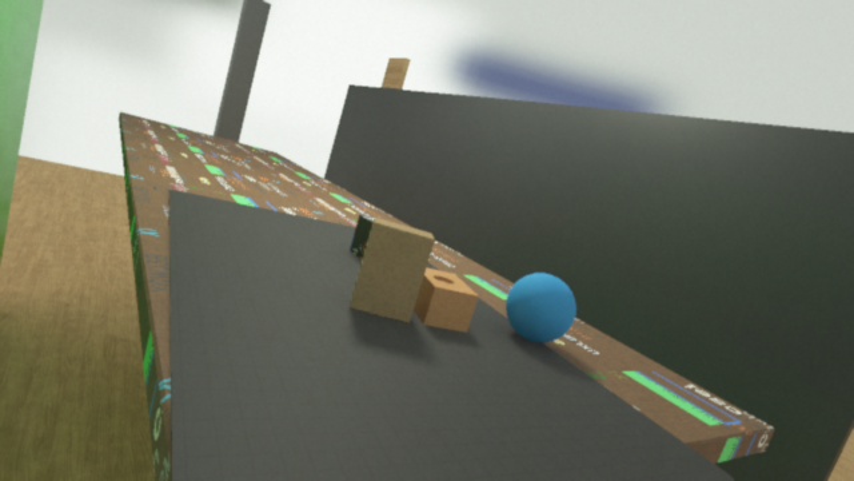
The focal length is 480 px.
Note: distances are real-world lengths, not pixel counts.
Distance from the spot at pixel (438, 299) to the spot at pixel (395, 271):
52 mm
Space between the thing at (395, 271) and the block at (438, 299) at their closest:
10 mm
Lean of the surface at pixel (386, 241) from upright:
0 deg
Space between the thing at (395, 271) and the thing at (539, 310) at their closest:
104 mm
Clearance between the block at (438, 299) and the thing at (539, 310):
46 mm
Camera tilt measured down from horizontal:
9 deg
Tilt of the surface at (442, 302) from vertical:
0 deg
